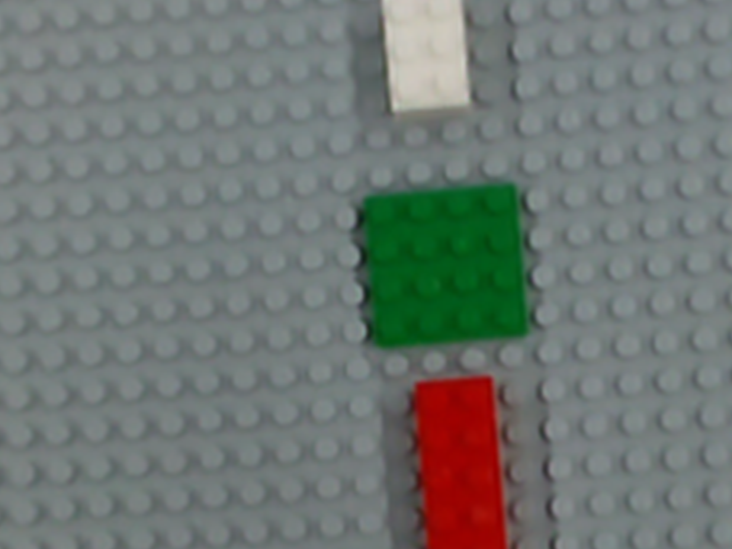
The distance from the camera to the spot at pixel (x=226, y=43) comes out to 31 cm.
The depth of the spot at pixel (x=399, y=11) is 30 cm.
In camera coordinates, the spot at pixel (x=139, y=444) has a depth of 30 cm.
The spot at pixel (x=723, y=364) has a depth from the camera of 29 cm.
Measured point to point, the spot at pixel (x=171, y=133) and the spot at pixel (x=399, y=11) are 5 cm apart.
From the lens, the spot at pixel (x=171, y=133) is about 31 cm away.
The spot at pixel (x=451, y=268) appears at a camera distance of 30 cm.
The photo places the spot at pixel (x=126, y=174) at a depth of 31 cm.
